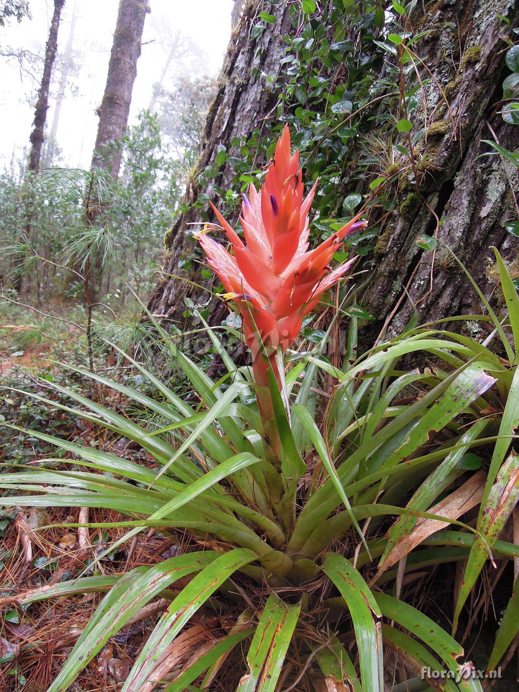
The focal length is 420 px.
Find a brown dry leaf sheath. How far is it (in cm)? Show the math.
Position in the image: (444, 510)
Opposite edges: (375, 576), (485, 476)
Size in pixels = sqrt((485 - 375)**2 + (576 - 476)**2) = 149 px
Real size ~ 16.0 cm
Depth = focal length * real size / size in pixels = 420 * 16.0 / 149 = 45.1 cm
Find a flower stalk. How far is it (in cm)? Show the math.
Position in the image: (273, 272)
Opposite edges: (267, 458), (284, 128)
Size in pixels = sqrt((284 - 267)**2 + (458 - 128)**2) = 330 px
Real size ~ 34.9 cm
Depth = focal length * real size / size in pixels = 420 * 34.9 / 330 = 44.4 cm
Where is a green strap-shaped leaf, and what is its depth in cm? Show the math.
Position in the image: (356, 459)
Opposite edges: (288, 544), (471, 364)
Size in pixels = sqrt((471 - 288)**2 + (544 - 364)**2) = 257 px
Real size ~ 28.9 cm
Depth = focal length * real size / size in pixels = 420 * 28.9 / 257 = 47.2 cm
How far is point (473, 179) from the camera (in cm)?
67.0
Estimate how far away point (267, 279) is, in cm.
44.4
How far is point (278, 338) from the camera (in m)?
0.447
